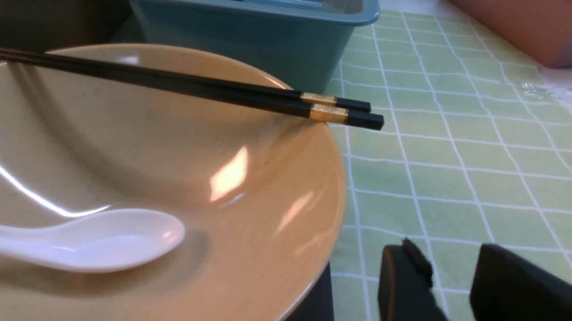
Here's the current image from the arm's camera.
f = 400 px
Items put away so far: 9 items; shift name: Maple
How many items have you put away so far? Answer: 9 items.
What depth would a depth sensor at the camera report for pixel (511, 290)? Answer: 9 cm
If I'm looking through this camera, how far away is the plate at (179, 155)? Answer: 25 cm
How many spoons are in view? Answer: One spoon.
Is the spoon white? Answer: Yes, the spoon is white.
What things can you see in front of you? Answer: I can see a tan bowl, a white spoon, black chopsticks, a blue-grey container, a reddish object at the back and a green surface with white grid lines.
